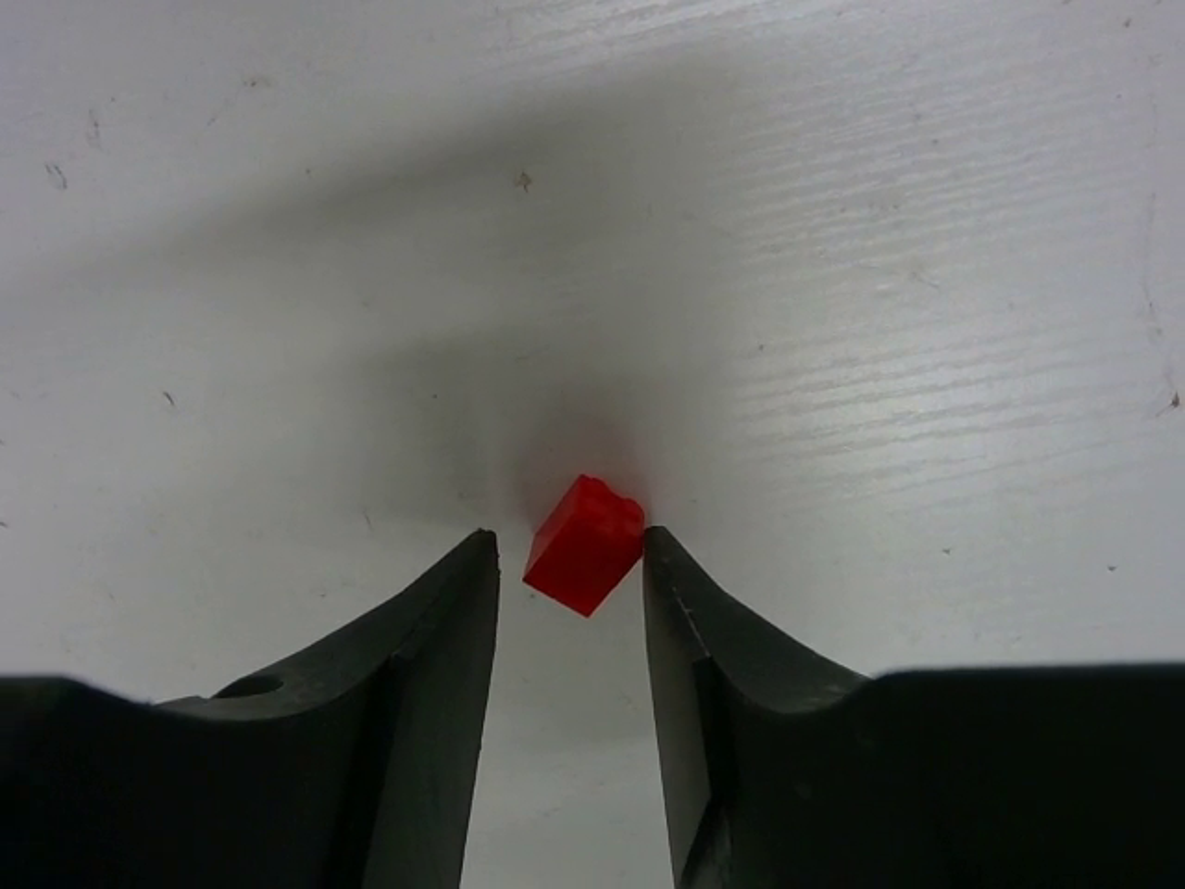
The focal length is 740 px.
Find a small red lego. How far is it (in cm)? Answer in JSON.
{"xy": [586, 547], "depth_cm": 13.9}
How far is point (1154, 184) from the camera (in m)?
0.118
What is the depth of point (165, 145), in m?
0.127
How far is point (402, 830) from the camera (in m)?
0.073
